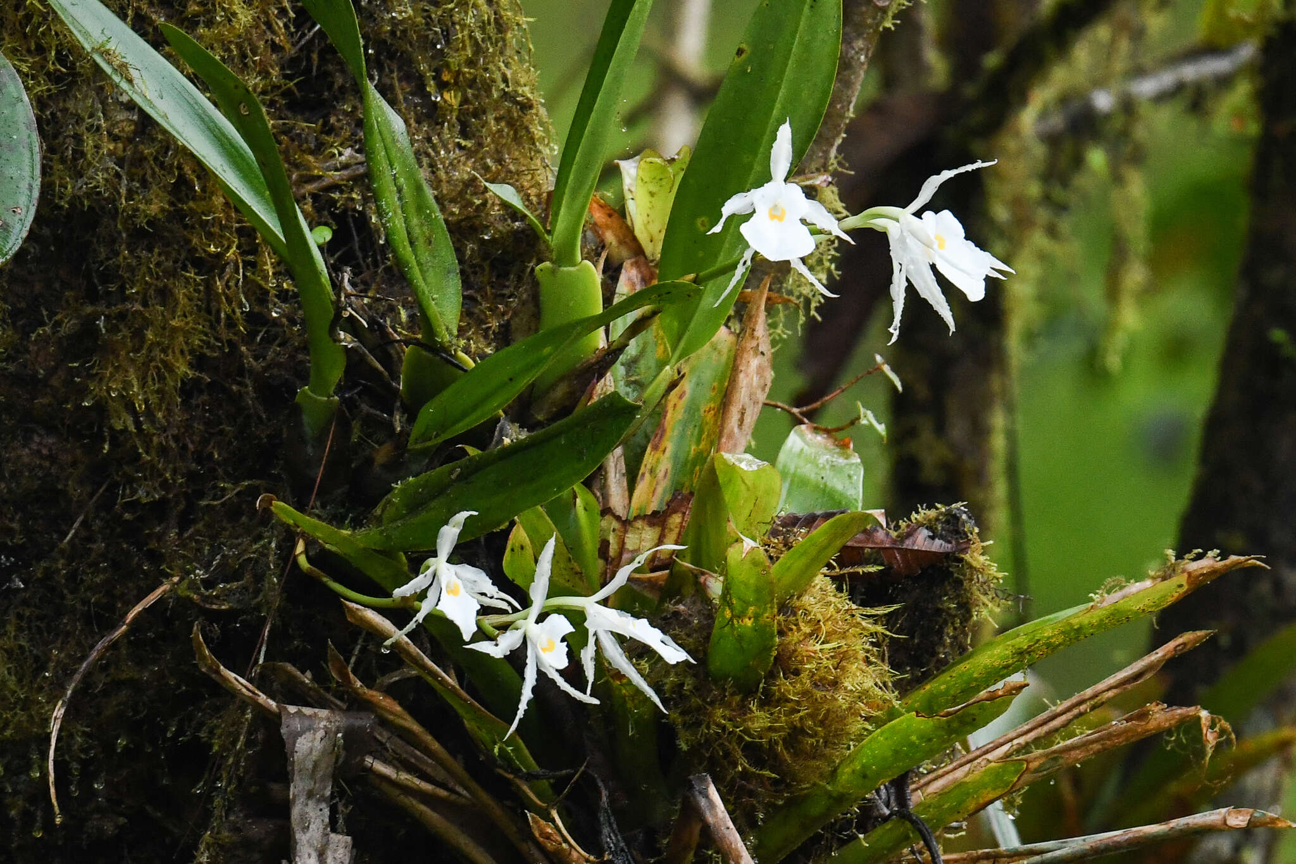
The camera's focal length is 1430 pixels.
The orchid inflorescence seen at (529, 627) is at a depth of 19.7 in.
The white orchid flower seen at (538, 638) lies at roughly 19.8 in from the camera.
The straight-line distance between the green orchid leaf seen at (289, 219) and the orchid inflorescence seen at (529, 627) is 6.7 in.
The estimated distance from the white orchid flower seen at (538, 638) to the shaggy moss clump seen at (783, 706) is 4.0 in.
